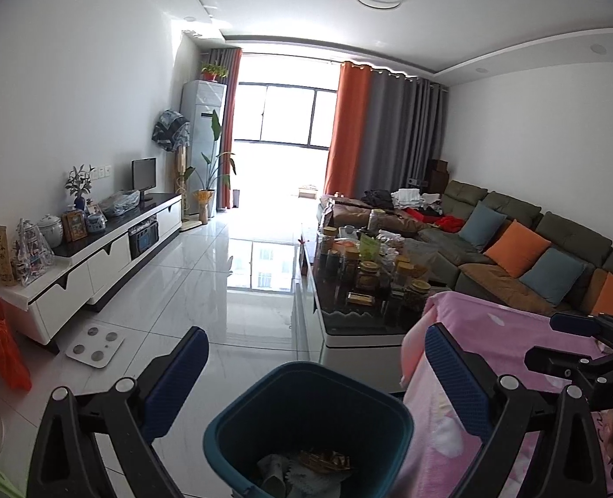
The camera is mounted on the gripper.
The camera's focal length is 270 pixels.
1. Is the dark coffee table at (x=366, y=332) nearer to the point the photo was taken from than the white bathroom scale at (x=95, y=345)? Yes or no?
yes
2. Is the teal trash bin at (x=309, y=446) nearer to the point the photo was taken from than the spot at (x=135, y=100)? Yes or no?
yes
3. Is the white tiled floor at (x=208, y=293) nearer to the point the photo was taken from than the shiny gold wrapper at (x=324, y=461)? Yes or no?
no
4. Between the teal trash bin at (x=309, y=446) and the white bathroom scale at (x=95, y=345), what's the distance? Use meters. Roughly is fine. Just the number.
1.30
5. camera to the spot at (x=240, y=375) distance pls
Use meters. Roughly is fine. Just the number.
1.09
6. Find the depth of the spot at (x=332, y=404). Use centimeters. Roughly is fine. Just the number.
32
